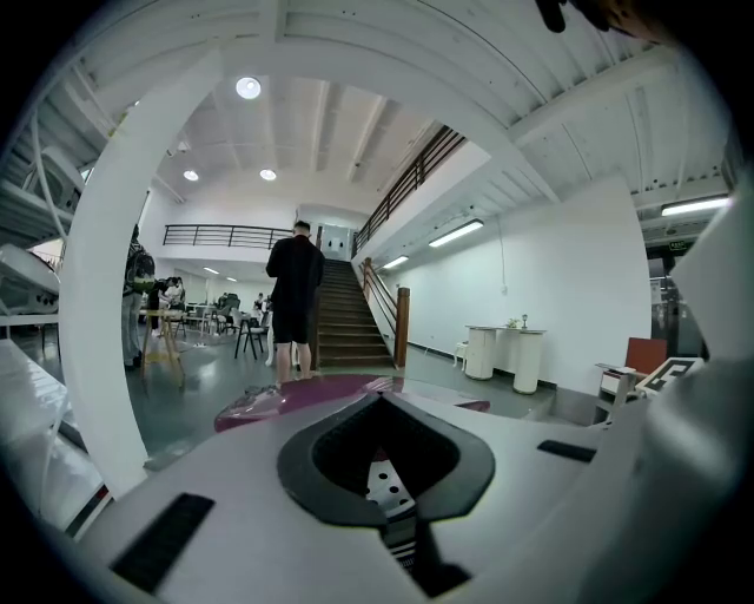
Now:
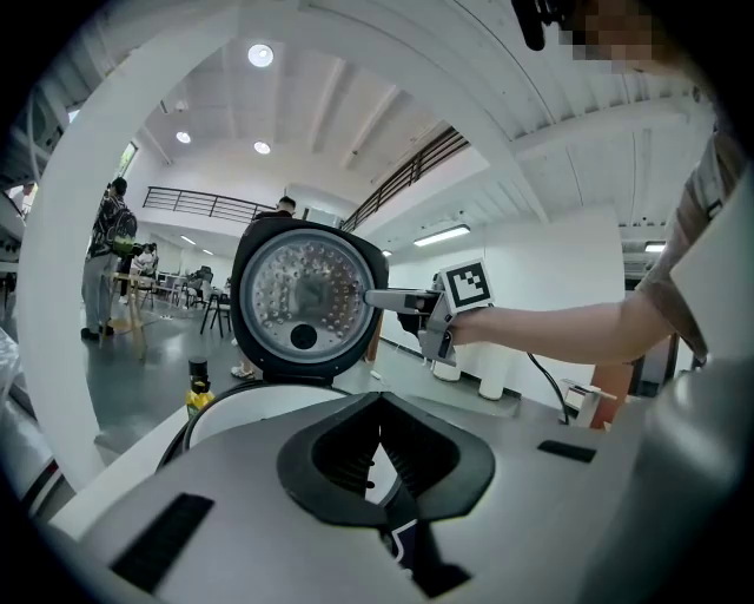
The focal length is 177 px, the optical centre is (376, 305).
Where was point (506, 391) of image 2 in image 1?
[540, 383]
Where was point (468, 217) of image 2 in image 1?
[479, 211]
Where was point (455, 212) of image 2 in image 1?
[465, 208]
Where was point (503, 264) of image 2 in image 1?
[521, 254]
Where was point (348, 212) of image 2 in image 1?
[360, 224]
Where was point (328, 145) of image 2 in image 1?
[330, 162]
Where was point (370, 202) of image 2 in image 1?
[380, 210]
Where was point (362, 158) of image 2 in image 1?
[365, 169]
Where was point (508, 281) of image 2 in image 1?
[528, 270]
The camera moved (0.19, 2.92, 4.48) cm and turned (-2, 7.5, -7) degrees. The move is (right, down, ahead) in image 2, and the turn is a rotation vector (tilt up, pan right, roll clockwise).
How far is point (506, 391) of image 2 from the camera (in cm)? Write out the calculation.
Same point in image 1: (540, 383)
Lens distortion: too large to triangulate
Depth ~ 200.9 cm
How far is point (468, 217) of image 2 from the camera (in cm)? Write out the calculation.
Same point in image 1: (479, 211)
Lens distortion: too large to triangulate
Depth ~ 259.7 cm
